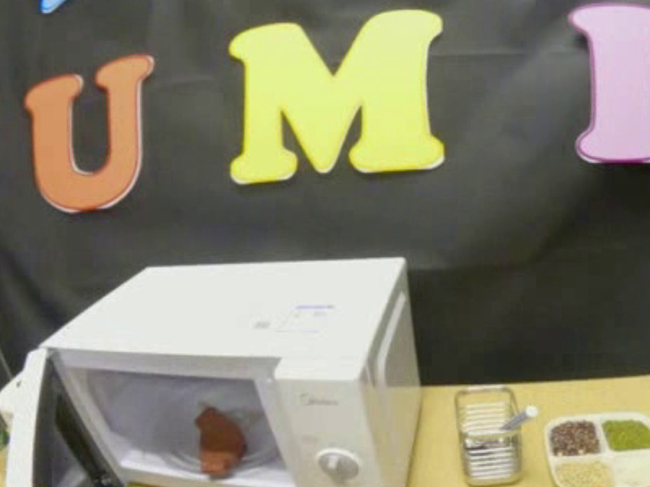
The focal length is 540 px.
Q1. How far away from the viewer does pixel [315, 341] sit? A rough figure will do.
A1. 497 mm

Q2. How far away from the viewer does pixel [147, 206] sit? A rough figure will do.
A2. 878 mm

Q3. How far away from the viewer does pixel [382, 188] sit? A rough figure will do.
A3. 838 mm

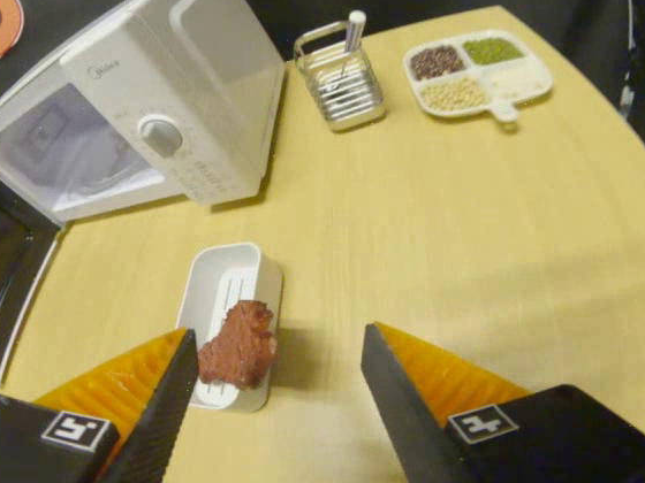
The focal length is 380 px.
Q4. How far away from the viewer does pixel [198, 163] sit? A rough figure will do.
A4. 323 mm

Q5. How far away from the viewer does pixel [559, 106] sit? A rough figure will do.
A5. 287 mm

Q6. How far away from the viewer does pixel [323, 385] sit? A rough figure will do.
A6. 243 mm

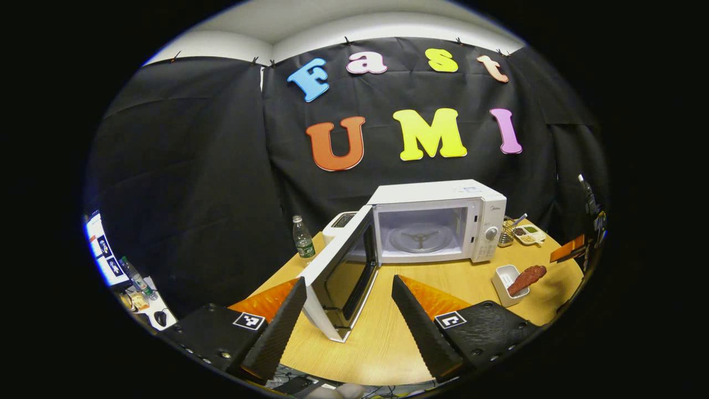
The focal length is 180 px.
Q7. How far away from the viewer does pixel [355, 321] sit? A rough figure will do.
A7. 321 mm

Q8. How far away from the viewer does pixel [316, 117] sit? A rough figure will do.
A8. 804 mm

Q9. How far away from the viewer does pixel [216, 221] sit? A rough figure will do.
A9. 650 mm

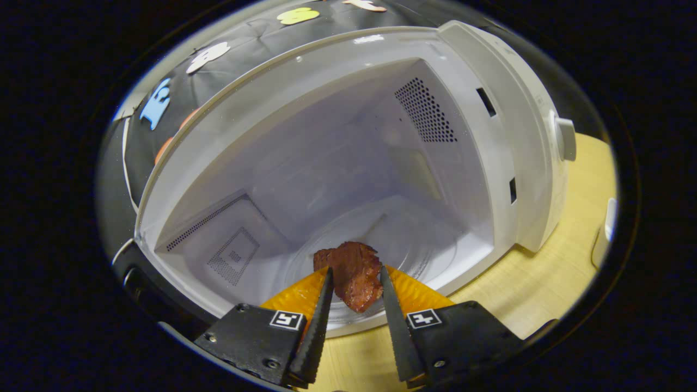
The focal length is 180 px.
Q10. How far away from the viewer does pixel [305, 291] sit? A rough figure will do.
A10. 93 mm

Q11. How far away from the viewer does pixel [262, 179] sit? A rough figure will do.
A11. 367 mm

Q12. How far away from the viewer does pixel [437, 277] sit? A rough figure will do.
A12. 144 mm

